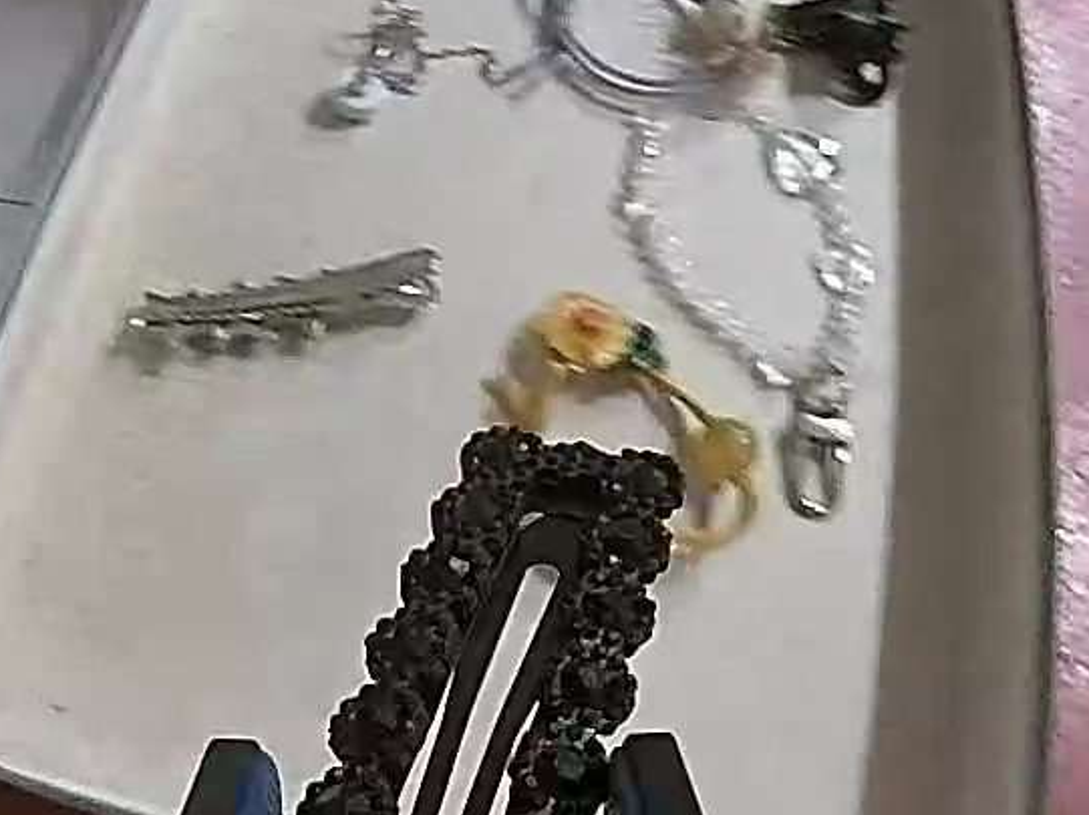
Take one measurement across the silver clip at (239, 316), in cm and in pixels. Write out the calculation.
Real size ≈ 6.6 cm
Edges: (128, 335), (438, 284)
Size in the image = √((438 - 128)² + (335 - 284)²) = 314 px
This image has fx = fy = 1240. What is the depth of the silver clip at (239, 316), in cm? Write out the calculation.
Distance from the camera = focal length · real size / size in the image = 1240 · 6.6 / 314 = 26.1 cm
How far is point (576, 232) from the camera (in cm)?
27.7
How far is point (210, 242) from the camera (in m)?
0.264
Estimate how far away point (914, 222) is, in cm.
29.6
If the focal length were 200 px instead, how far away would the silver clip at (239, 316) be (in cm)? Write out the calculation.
Distance from the camera = focal length · real size / size in the image = 200 · 6.6 / 314 = 4.2 cm
